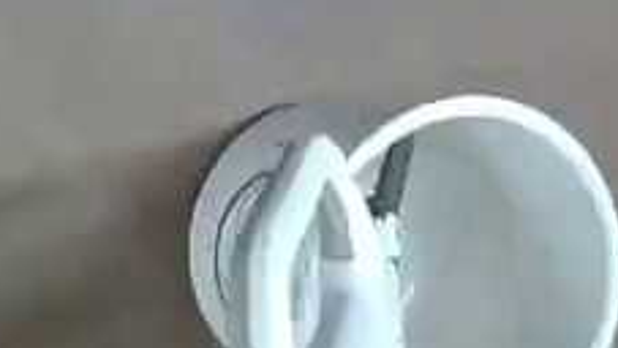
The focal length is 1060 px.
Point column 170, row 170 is 0 millimetres above the table.
